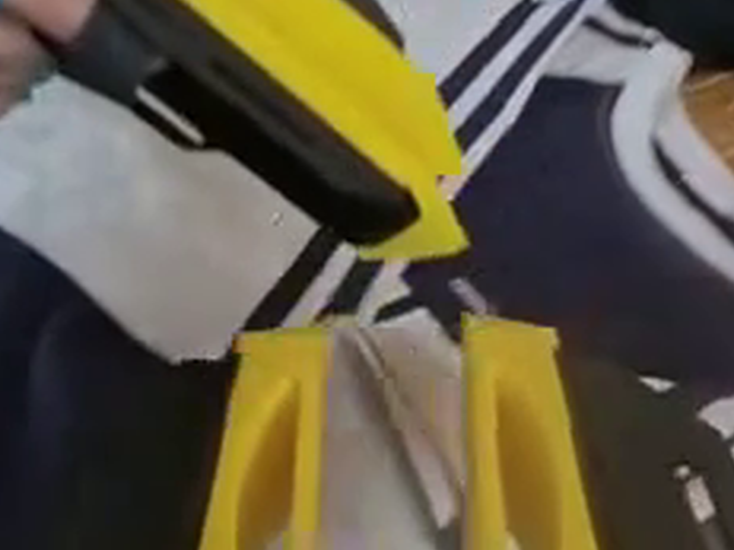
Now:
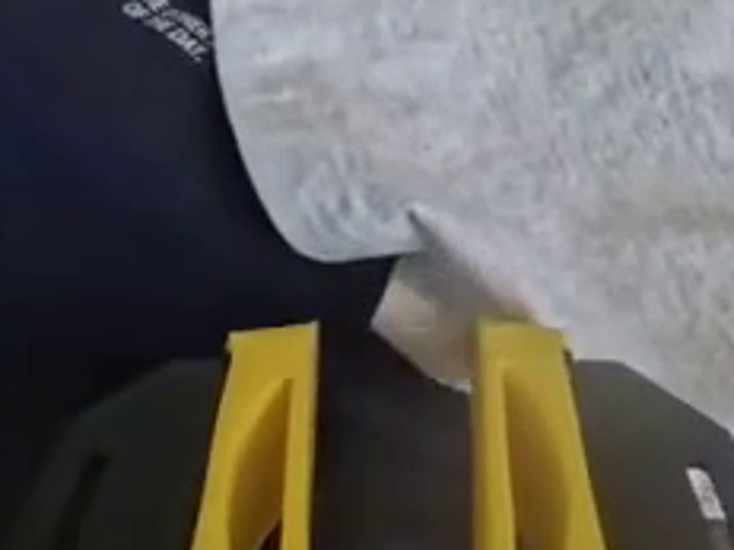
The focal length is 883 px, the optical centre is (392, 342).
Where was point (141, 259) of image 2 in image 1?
out of view
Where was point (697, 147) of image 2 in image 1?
out of view
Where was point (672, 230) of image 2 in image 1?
out of view
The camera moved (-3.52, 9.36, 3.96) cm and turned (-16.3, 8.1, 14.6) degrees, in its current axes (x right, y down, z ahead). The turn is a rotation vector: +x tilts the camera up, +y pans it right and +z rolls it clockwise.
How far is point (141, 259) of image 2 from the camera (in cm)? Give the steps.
Match in image 1: out of view, so can't triangulate
Estimated depth ≈ 30.6 cm
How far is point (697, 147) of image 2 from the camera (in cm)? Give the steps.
Match in image 1: out of view, so can't triangulate
Estimated depth ≈ 35.2 cm
